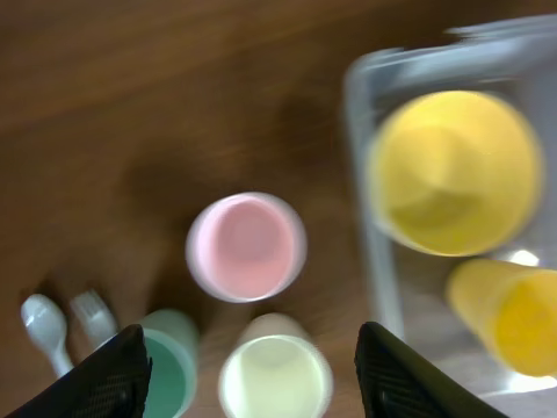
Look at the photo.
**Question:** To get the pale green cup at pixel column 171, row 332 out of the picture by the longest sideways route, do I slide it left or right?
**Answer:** right

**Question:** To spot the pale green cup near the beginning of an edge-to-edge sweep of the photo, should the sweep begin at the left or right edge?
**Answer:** left

